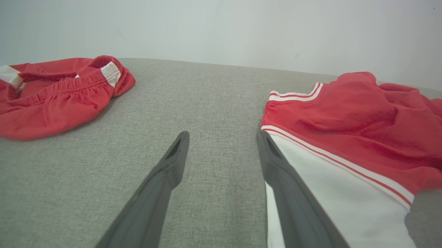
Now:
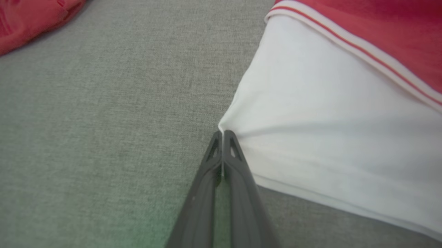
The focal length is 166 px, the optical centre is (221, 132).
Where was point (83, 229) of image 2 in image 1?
out of view
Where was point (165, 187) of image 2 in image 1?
out of view
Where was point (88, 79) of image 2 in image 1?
[115, 169]
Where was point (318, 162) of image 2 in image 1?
[270, 230]
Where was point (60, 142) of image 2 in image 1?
[89, 217]
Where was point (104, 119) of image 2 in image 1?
[125, 200]
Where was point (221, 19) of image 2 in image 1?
[208, 129]
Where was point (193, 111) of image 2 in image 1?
[189, 195]
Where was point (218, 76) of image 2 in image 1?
[206, 170]
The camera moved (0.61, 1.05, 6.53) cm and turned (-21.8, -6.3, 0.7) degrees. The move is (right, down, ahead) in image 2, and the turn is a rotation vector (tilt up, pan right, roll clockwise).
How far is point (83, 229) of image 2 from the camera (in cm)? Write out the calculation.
Same point in image 1: out of view, so can't triangulate
Estimated depth: about 8.4 cm
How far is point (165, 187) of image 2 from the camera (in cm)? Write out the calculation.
Same point in image 1: out of view, so can't triangulate
Estimated depth: about 9.1 cm
